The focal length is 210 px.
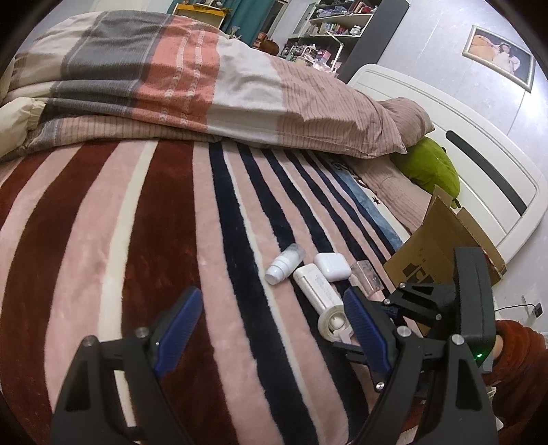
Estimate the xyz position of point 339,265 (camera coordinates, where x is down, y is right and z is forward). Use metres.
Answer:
(0.045, 0.089, 0.271)

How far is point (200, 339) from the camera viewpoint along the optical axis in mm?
148

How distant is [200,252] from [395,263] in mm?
310

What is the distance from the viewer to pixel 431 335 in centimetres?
14.5

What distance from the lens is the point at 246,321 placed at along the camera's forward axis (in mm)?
179

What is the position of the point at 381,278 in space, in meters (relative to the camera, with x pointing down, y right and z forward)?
(0.078, 0.182, 0.315)

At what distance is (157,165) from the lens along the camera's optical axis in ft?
0.931

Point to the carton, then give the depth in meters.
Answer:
(435, 250), 0.248 meters

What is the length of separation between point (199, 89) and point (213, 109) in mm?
57

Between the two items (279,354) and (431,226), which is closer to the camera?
(279,354)

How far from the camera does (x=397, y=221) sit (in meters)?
0.523

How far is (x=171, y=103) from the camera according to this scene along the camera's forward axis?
306 mm

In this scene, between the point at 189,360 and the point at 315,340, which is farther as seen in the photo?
the point at 315,340

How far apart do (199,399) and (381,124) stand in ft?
2.418

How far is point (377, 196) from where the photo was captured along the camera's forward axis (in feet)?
1.947

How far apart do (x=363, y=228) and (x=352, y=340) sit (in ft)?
0.870

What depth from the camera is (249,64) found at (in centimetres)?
38.2

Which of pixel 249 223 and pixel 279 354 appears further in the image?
pixel 249 223
